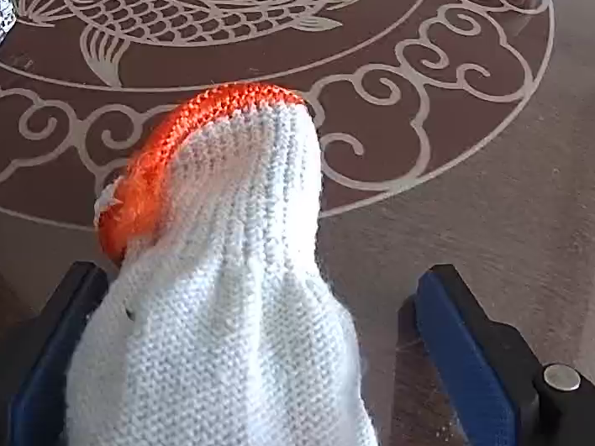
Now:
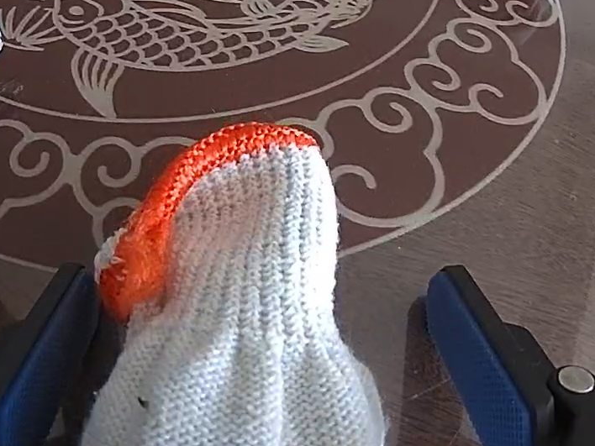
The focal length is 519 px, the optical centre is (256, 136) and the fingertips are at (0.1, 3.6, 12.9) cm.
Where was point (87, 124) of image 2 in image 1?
[94, 93]
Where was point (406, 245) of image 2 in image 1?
[391, 208]
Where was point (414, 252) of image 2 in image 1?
[399, 214]
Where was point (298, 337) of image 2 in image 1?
[278, 266]
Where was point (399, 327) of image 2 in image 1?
[388, 309]
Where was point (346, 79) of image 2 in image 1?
[339, 56]
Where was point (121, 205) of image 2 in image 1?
[123, 165]
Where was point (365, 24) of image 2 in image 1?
[359, 7]
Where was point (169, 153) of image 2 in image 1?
[168, 114]
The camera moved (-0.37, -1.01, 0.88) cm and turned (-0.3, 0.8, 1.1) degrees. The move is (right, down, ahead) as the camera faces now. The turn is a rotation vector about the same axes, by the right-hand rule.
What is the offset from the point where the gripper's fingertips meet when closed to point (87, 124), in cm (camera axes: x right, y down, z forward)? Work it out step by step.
In image 1: (94, 93)
Lens distortion: small
With the camera's turn undone = (94, 93) rotated by (0.3, -0.8, -1.1) degrees = (85, 93)
Parallax in y = 93 − 124 = -31 px
Pixels from centre = 93 − 136 = -43 px
Depth = (focal length × move down − pixels from centre × move ahead) / parallax = (519 × (-1.01) − (-43) × 0.88) / (-31) = (-524.19 − (-37.84)) / (-31) = -486.35 / (-31) = 15.7 cm
Right of the camera ≈ -5.3 cm
Down from the camera ≈ -0.4 cm
From the fingertips = (right, down, depth) − fingertips = (-5.3, -0.4, 15.7) − (0.1, 3.6, 12.9) = (-5.4, -4.0, 2.8) cm
Is that point where the fingertips would close? no
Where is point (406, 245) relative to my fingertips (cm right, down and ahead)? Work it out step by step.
In image 1: (391, 208)
Lens distortion: small
With the camera's turn undone = (391, 208) rotated by (0.3, -0.8, -1.1) degrees = (385, 202)
Parallax in y = 202 − 245 = -43 px
Pixels from centre = 202 − 136 = 66 px
Depth = (focal length × move down − pixels from centre × move ahead) / parallax = (519 × (-1.01) − 66 × 0.88) / (-43) = (-524.19 − 58.08) / (-43) = -582.27 / (-43) = 13.5 cm
Right of the camera ≈ 4.1 cm
Down from the camera ≈ 3.0 cm
From the fingertips = (right, down, depth) − fingertips = (4.1, 3.0, 13.5) − (0.1, 3.6, 12.9) = (4.0, -0.6, 0.6) cm
Is that point where the fingertips would close? maybe
